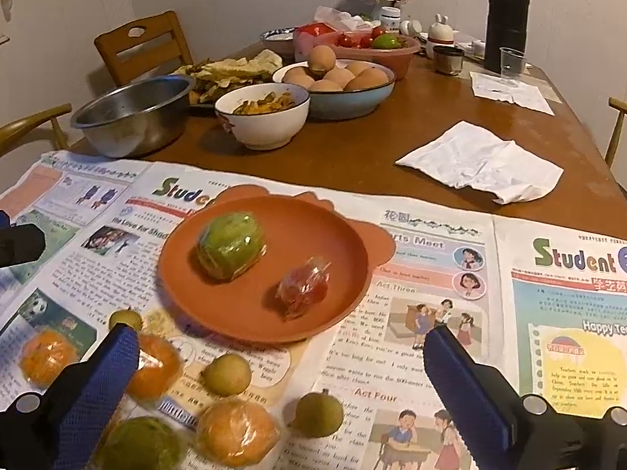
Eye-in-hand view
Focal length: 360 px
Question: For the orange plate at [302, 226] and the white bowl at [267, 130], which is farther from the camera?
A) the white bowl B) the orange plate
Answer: A

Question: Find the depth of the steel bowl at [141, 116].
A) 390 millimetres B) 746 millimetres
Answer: A

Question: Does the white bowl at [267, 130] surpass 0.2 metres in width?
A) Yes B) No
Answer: B

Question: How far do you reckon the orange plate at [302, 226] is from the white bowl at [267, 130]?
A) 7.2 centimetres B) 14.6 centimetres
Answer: B

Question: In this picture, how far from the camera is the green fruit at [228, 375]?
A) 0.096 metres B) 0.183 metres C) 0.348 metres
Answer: B

